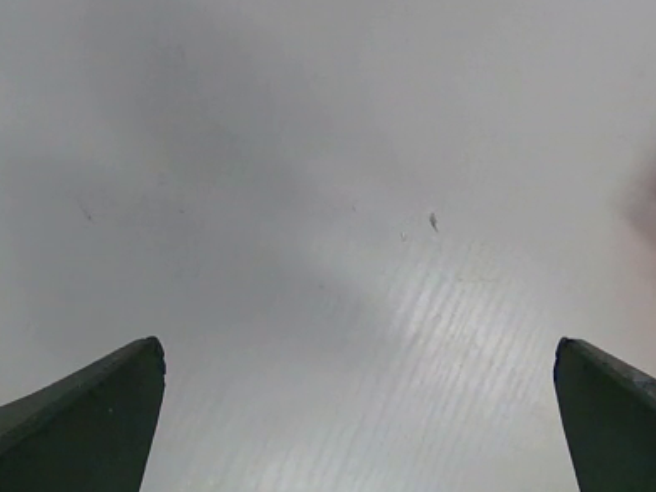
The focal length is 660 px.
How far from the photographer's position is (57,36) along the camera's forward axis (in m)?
0.239

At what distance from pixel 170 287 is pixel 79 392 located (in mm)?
138

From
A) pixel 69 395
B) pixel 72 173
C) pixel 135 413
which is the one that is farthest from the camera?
pixel 72 173

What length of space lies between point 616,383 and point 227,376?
16.7cm

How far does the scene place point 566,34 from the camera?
25.4 centimetres

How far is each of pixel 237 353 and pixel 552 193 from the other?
0.138m

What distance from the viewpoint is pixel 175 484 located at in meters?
0.252

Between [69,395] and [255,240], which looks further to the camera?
[255,240]

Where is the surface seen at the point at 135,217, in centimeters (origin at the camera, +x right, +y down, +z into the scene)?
(-7.0, -1.0, 24.4)

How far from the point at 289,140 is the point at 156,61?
5.4cm

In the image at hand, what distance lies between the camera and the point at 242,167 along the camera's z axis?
0.809 ft

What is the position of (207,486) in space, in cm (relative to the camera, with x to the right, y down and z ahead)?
(-4.7, 9.3, 25.3)

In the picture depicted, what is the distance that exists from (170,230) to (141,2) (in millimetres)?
81

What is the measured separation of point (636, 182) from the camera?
0.854ft

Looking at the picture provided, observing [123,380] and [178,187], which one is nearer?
[123,380]

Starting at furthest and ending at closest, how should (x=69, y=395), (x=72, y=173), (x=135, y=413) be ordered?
(x=72, y=173)
(x=135, y=413)
(x=69, y=395)

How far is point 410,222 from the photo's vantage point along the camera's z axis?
0.253 m

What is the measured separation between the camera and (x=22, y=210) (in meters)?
0.241

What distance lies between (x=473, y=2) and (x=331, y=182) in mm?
87

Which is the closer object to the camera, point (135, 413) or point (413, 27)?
point (135, 413)

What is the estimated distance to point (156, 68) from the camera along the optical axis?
0.242 metres

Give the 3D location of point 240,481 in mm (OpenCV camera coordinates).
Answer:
(-34, 91, 254)

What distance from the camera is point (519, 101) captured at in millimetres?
254
